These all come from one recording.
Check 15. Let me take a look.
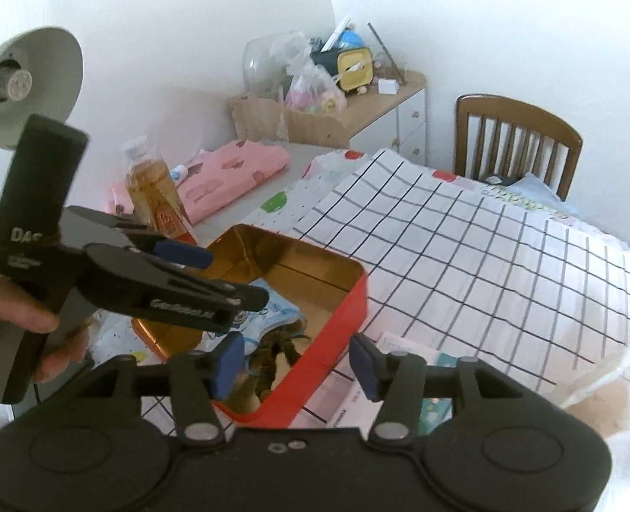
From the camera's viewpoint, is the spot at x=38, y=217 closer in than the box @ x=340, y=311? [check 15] yes
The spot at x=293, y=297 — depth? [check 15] around 37.2 centimeters
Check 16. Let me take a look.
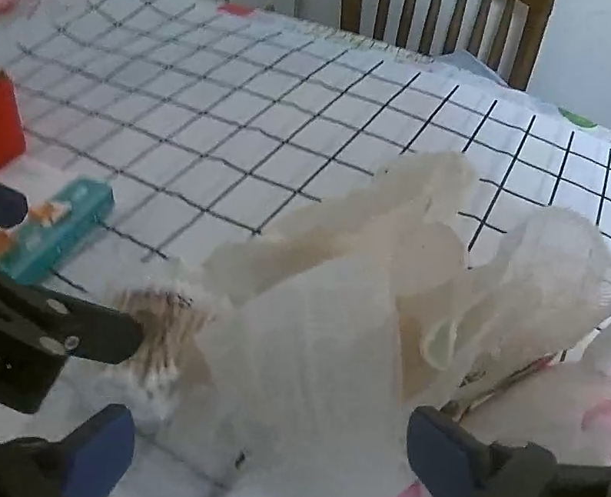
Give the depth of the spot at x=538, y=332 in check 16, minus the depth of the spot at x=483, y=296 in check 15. -13.6 centimeters
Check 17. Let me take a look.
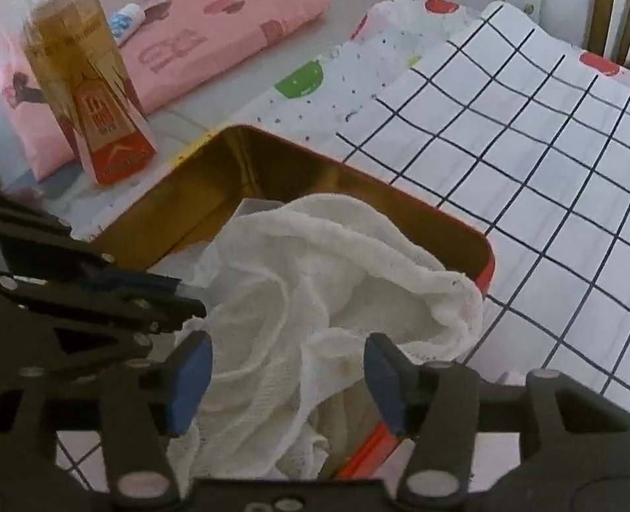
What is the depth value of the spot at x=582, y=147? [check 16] around 45.4 centimeters
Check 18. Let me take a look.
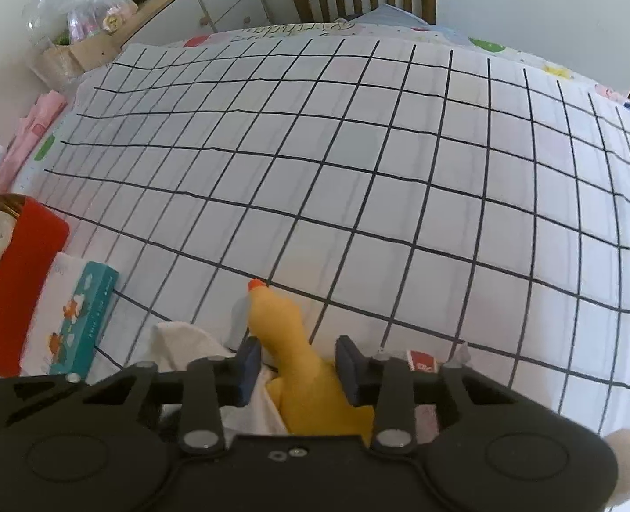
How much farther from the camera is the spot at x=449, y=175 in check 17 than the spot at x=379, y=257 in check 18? 14.5 centimeters
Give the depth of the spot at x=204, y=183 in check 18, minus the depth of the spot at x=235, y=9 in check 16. -36.9 centimeters
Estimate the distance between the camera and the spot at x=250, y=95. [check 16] around 46.5 centimeters
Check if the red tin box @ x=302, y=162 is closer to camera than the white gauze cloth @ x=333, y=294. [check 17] no
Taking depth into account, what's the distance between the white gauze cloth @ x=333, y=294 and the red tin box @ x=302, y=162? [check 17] around 11.1 centimeters
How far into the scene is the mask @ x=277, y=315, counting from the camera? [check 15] around 32.1 centimeters
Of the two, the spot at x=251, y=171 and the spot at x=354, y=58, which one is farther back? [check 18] the spot at x=354, y=58
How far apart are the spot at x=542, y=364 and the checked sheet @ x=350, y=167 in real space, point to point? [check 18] around 17.7 centimeters
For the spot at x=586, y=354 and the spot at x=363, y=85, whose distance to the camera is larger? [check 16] the spot at x=363, y=85
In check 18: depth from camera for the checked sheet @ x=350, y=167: around 22.2 centimeters
